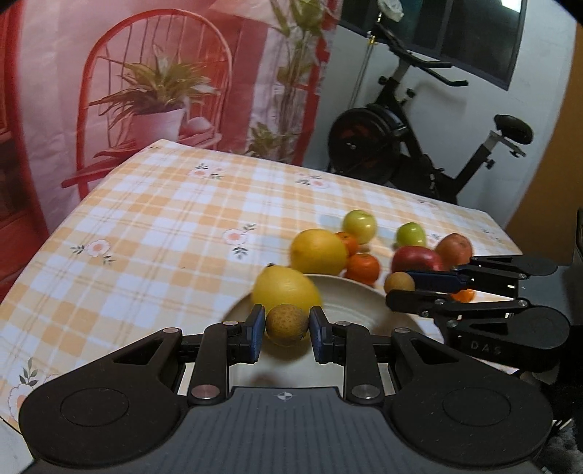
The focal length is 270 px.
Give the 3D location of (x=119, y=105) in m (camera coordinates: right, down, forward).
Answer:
(-0.343, -0.293, 0.431)

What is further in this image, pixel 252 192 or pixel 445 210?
pixel 445 210

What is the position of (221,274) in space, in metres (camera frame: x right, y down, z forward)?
(-0.066, 0.028, 0.276)

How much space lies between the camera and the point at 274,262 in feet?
1.00

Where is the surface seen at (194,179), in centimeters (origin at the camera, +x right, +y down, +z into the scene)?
(-14.7, -11.0, 41.8)

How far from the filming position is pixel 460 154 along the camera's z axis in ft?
4.03

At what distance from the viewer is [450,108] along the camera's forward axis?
1.17 m

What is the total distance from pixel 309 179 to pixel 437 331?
0.35 m

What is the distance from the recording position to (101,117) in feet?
1.36

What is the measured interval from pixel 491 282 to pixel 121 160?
2.210 ft

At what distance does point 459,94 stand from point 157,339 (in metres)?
1.68

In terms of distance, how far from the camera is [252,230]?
0.34 metres

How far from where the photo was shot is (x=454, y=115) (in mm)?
1177

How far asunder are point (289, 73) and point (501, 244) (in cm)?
81.6

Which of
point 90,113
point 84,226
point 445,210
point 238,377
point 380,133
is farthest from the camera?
point 380,133

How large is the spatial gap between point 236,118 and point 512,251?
0.83 metres

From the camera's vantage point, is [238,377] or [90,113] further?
[90,113]

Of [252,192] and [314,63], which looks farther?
[314,63]

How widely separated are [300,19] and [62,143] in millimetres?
779

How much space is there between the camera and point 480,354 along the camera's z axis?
0.12 m

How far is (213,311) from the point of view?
0.24 m

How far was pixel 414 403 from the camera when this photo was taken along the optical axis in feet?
0.17

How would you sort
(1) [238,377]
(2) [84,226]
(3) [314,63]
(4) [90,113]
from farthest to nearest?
(3) [314,63] > (4) [90,113] > (2) [84,226] > (1) [238,377]
